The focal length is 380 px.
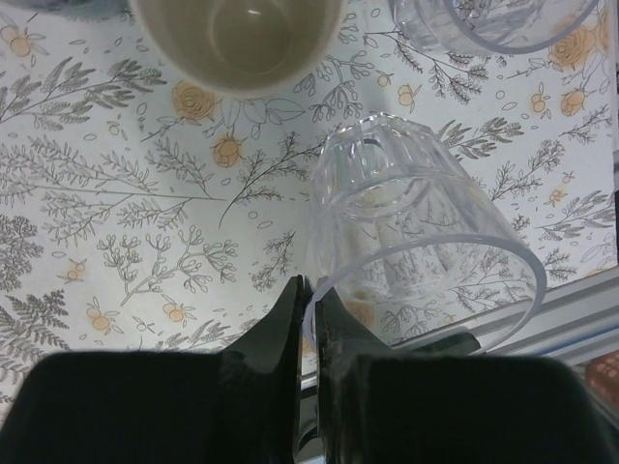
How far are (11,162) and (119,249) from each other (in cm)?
8.7

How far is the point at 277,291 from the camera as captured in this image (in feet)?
0.981

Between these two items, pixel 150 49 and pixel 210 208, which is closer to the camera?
pixel 150 49

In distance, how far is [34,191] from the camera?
0.255m

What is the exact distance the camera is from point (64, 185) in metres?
0.256

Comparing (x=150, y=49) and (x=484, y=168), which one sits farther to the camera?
(x=484, y=168)

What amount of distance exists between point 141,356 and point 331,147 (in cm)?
24.0

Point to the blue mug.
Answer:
(63,4)

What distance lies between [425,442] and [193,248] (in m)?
0.269

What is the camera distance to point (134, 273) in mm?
281

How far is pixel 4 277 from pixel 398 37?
0.325 meters

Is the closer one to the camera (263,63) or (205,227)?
(263,63)

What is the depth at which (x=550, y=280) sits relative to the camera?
32.4cm

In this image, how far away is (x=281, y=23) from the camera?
0.236 m

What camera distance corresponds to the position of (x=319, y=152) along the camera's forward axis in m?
0.267

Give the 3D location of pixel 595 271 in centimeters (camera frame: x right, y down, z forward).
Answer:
(24.6, 3.0, 32.6)

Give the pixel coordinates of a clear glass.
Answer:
(416, 242)

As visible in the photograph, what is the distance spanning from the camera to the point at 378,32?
246 mm

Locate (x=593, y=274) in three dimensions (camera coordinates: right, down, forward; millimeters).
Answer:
(245, 33, 327)
